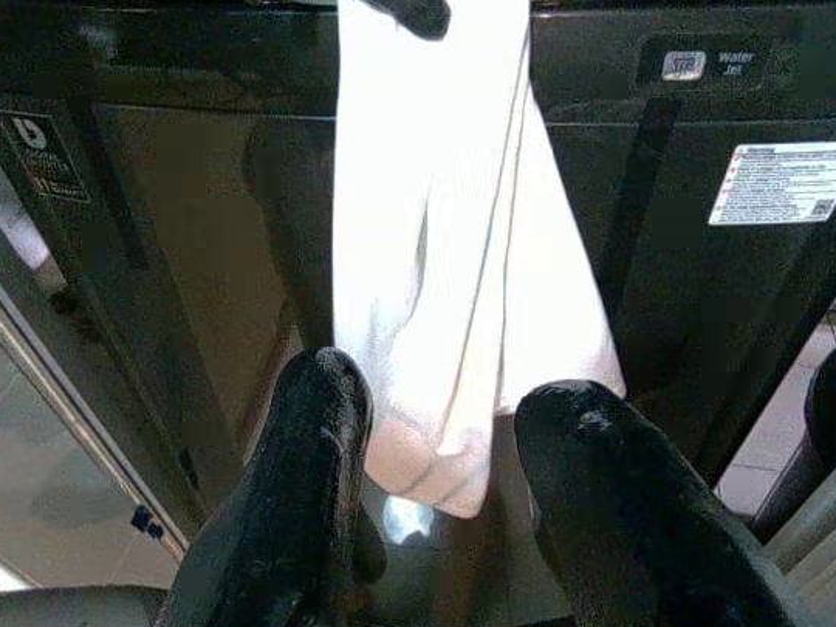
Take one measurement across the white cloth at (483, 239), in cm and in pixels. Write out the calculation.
True size: about 13.9 cm
Edges: (333, 275), (574, 218)
Size in the image = sqrt((574 - 333)^2 + (275 - 218)^2) = 248 px
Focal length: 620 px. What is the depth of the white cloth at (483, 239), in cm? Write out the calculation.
Depth = focal length * true size / size in the image = 620 * 13.9 / 248 = 34.8 cm
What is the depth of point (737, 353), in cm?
40.3
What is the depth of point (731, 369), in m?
0.41
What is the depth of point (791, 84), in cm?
28.4
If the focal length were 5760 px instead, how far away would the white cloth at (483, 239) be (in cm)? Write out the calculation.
Depth = focal length * true size / size in the image = 5760 * 13.9 / 248 = 322.8 cm
